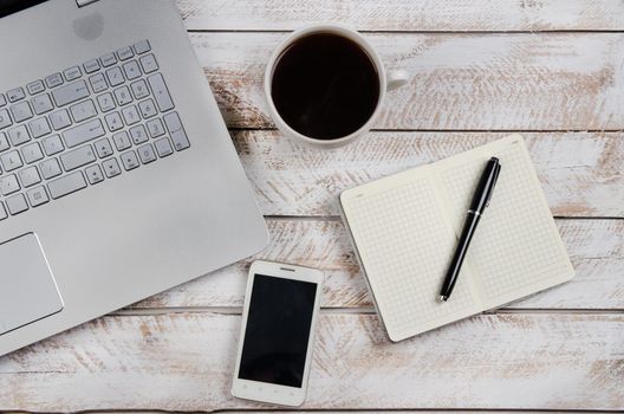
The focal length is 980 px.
Judging by the image, how wide do you think the white smartphone at x=277, y=332 is? Reply in plain English. -> The white smartphone at x=277, y=332 has a width of 6.7cm.
The coffee cup at x=327, y=85 width? Reply in plain English. -> Measured across, the coffee cup at x=327, y=85 comes to 10.5cm.
To pick up the open notebook at x=433, y=230, how wide is it across? Reply in plain English. -> The true width of the open notebook at x=433, y=230 is 18.2cm.
How wide must the gripper open to fit around the pen at x=470, y=224? Reply in plain English. -> The pen at x=470, y=224 is roughly 1.0cm across.
The notebook page at x=507, y=225 — real length? Reply in plain English. -> Based on the photo, the length of the notebook page at x=507, y=225 is estimated at 14.5cm.
If you measured the pen at x=470, y=224 with a tape, what would you get along its longest side? Reply in plain English. -> At its longest, the pen at x=470, y=224 measures roughly 14.1cm.
will need to grip the notebook page at x=507, y=225, how wide is it
Reply in plain English. -> The estimated width of the notebook page at x=507, y=225 is 9.0cm.
